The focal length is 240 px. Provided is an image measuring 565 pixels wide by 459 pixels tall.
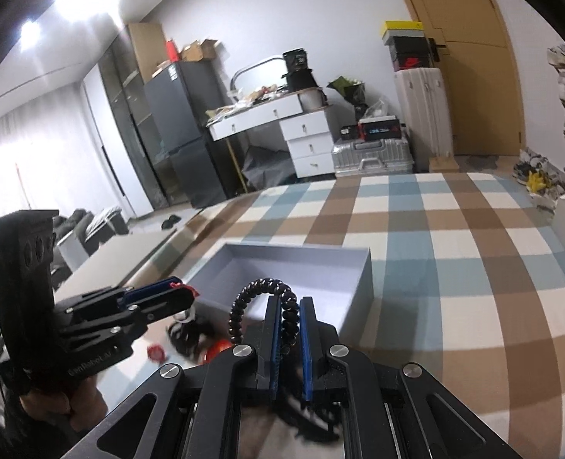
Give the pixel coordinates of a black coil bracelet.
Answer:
(262,302)

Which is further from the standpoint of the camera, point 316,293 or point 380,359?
point 316,293

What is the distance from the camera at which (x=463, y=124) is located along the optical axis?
1.407 metres

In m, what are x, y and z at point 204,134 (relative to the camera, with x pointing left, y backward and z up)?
(0.679, -1.882, 0.829)

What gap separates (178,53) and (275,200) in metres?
2.351

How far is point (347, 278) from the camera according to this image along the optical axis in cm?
23.2

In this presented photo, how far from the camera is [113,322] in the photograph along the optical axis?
4.54 inches

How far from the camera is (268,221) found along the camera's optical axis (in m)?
0.479

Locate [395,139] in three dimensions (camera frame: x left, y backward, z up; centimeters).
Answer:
(-63.7, -117.6, 52.1)

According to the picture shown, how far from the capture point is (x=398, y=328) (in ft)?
0.623

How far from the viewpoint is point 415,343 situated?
170mm

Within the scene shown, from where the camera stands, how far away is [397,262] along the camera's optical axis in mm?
267

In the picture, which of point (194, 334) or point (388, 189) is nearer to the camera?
point (194, 334)

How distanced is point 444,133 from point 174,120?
212.7 cm

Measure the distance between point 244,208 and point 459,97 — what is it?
77.45 inches

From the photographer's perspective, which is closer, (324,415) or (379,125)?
(324,415)

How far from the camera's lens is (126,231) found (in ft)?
5.274

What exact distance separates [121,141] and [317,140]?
2.374m
